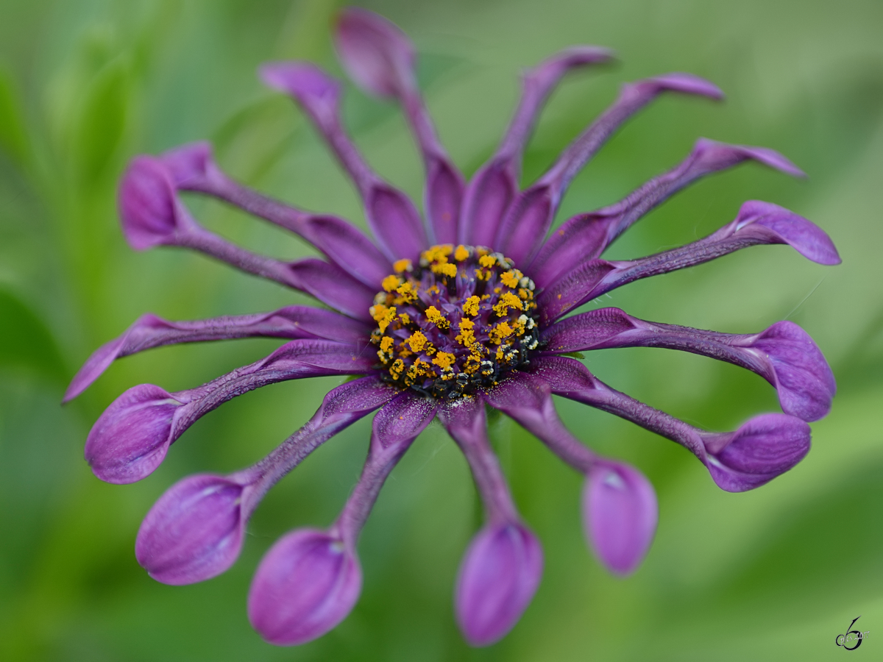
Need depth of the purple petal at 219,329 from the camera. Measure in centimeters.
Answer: 9.8 cm
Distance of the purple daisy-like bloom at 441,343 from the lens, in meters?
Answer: 0.103 m
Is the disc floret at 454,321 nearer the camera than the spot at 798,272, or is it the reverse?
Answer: The disc floret at 454,321
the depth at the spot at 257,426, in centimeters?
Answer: 13.7 cm
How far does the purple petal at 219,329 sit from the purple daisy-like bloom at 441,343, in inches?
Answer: 0.7 in
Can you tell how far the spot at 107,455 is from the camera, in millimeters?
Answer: 90 mm
